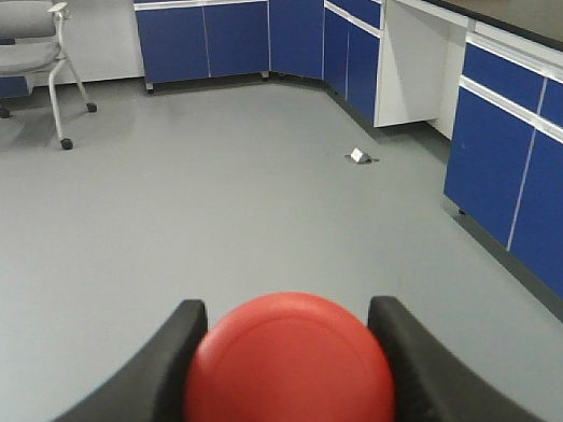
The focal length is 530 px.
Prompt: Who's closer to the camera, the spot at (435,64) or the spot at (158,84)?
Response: I'd say the spot at (435,64).

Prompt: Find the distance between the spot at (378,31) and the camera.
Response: Around 240 centimeters.

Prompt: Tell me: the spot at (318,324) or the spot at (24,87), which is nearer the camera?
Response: The spot at (318,324) is in front.

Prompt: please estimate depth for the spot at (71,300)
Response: I'd say 170 centimeters.

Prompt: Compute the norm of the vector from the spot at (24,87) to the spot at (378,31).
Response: They're about 211 centimeters apart.

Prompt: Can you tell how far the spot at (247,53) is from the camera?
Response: The depth is 335 centimeters.

